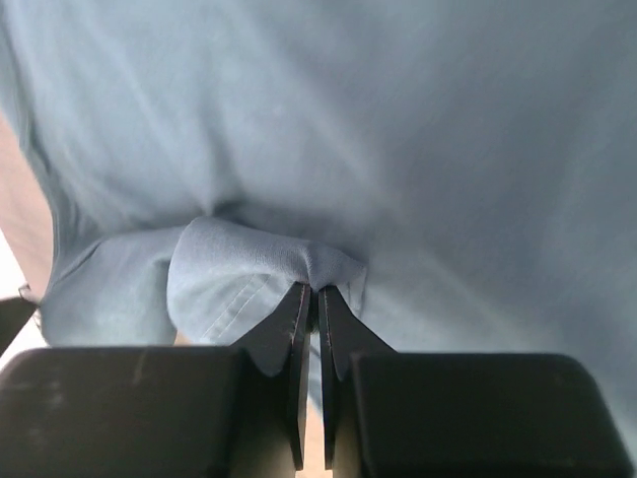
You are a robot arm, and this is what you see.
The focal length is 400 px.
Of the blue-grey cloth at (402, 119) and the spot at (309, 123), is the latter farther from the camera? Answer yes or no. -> Yes
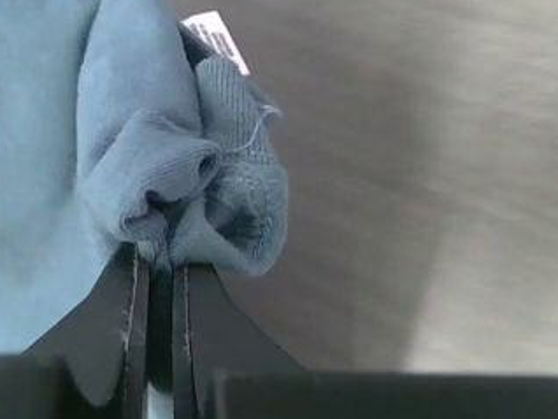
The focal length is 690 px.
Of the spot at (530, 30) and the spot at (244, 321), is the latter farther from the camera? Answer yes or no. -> No
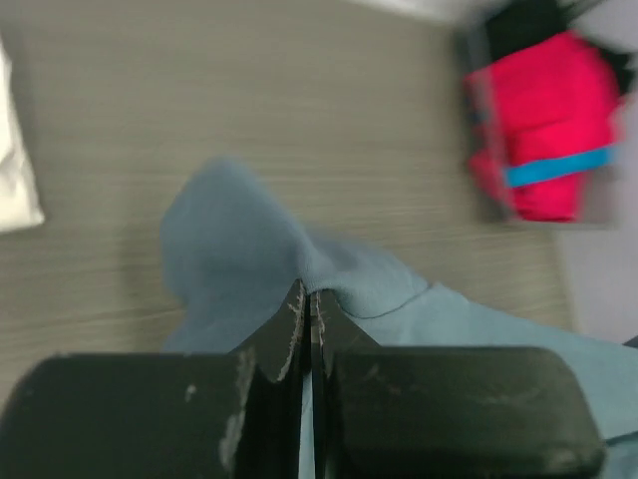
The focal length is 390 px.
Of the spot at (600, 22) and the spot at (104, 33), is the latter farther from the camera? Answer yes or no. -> No
